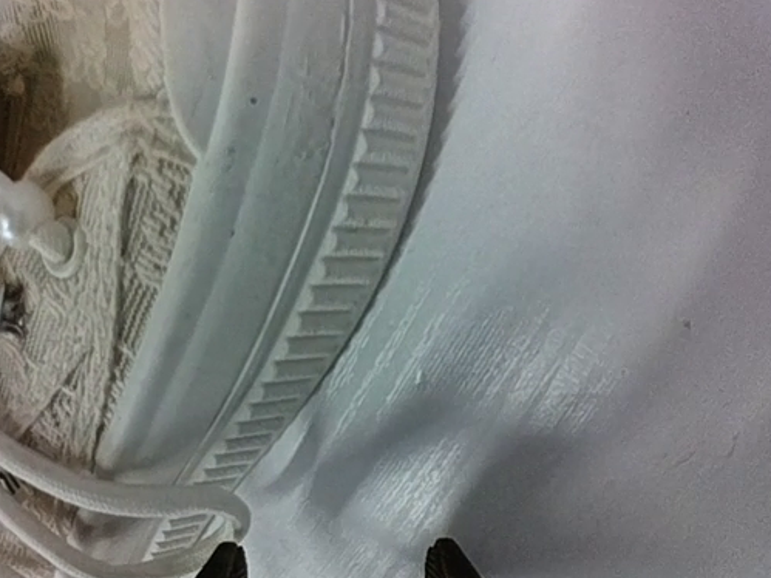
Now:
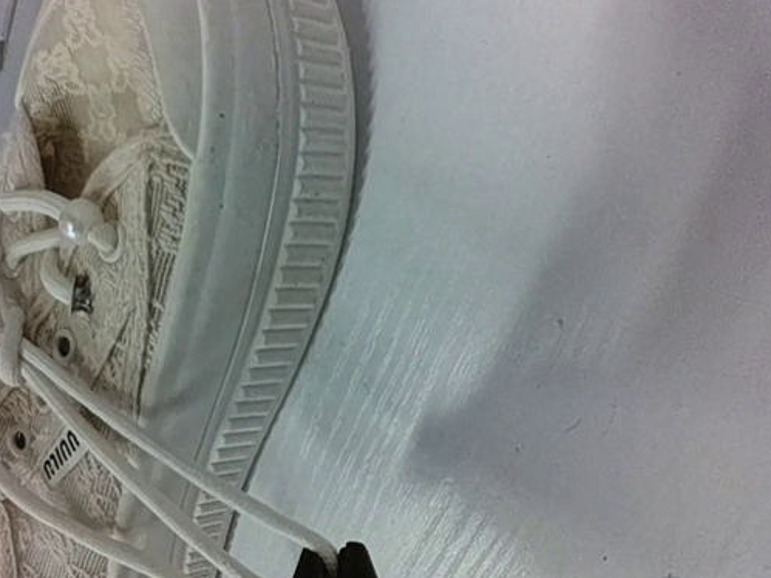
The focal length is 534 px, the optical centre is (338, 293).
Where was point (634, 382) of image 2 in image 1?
[764, 413]
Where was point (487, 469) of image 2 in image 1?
[569, 506]
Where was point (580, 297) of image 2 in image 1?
[716, 301]
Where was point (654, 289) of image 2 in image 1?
out of view
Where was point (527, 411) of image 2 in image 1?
[632, 440]
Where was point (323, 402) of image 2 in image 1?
[360, 405]
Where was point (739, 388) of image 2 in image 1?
out of view
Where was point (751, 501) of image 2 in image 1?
out of view
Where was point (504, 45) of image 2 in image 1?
out of view
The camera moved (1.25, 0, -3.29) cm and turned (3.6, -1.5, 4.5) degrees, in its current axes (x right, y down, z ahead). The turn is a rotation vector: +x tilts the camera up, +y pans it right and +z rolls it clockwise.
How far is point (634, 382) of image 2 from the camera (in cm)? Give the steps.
Same point in image 1: (764, 413)
Lens distortion: too large to triangulate
Depth ≈ 9.7 cm
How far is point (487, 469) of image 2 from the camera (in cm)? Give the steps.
Same point in image 1: (569, 506)
Lens distortion: too large to triangulate
Depth ≈ 11.3 cm
